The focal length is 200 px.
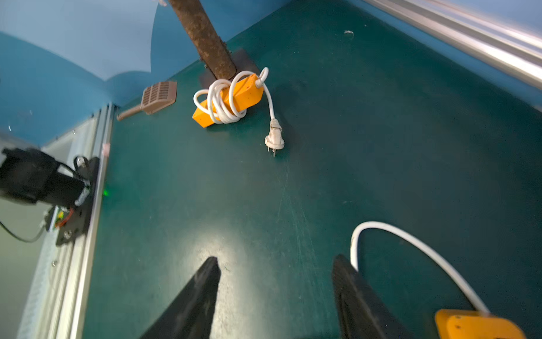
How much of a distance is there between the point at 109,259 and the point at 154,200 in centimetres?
12.0

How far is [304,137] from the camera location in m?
0.355

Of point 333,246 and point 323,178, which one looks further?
point 323,178

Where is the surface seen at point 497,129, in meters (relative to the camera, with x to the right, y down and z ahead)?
(0.304, -0.050, 0.262)

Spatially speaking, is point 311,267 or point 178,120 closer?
point 311,267

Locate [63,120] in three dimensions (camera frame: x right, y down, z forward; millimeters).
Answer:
(-675, -149, 638)

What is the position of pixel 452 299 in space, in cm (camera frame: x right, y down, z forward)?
(18.7, 12.4, 21.0)

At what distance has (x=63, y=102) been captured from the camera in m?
0.601

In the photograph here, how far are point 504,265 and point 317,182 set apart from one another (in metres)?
0.210

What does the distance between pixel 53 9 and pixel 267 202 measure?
2.197 feet

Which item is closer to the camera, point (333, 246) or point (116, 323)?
point (333, 246)

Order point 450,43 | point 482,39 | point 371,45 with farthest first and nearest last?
point 371,45, point 450,43, point 482,39

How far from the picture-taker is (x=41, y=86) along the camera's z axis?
0.554m

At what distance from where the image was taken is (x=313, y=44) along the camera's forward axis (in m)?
0.463

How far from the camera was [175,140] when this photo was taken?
46.7cm

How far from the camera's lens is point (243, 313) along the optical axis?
26.6cm

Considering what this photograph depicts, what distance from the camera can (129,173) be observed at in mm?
468

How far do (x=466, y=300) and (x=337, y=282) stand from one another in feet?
0.708

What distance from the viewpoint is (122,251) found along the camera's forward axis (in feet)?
1.222

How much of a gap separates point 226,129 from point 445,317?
41.3cm

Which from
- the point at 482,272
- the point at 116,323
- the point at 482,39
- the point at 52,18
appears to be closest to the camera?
the point at 482,272

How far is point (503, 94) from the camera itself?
0.911ft

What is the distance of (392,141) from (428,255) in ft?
0.491
